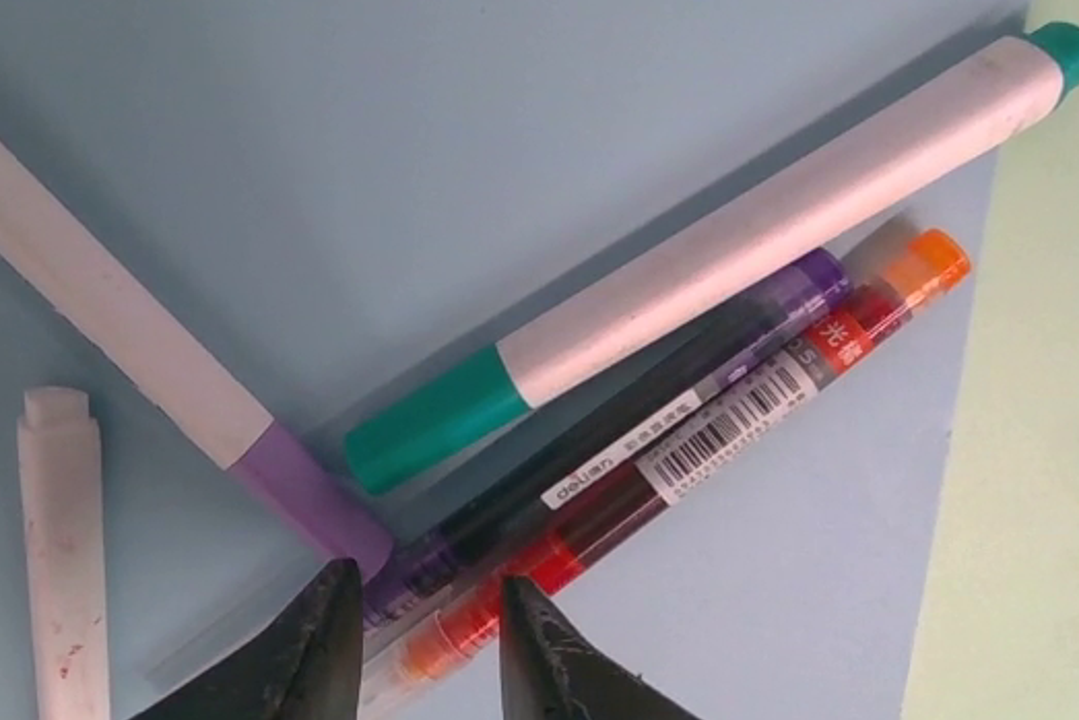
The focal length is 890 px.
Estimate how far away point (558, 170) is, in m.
0.137
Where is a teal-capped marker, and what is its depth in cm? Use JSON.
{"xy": [1009, 83], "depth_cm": 12.4}
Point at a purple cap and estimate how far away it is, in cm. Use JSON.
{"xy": [279, 471], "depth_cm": 14.9}
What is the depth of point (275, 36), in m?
0.131
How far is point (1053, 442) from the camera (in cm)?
15.4
